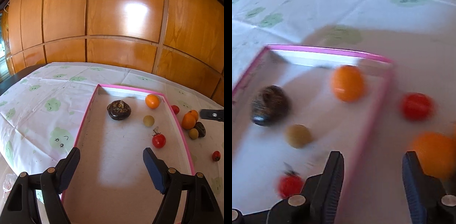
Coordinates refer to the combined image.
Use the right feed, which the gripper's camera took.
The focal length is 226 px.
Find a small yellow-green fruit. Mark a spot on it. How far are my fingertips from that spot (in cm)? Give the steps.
Where the fingertips would meet: at (374, 159), depth ≈ 12.9 cm
Small yellow-green fruit: at (297, 136), depth ≈ 20.7 cm
Forward = object depth - fingertip depth = 20.7 - 12.9 = 7.8 cm
Right of the fingertips ≈ -7.3 cm
Down from the fingertips ≈ 0.1 cm
Distance = sqrt(forward^2 + right^2 + down^2) = sqrt(7.8^2 + (-7.3)^2 + 0.1^2) = 10.7 cm
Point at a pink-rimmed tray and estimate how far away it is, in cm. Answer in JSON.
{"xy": [377, 105], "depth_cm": 20.2}
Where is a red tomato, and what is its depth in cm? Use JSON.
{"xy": [289, 184], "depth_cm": 17.0}
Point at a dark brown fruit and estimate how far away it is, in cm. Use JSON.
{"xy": [269, 105], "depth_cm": 22.1}
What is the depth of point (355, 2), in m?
0.351
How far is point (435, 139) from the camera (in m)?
0.162
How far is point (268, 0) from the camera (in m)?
0.461
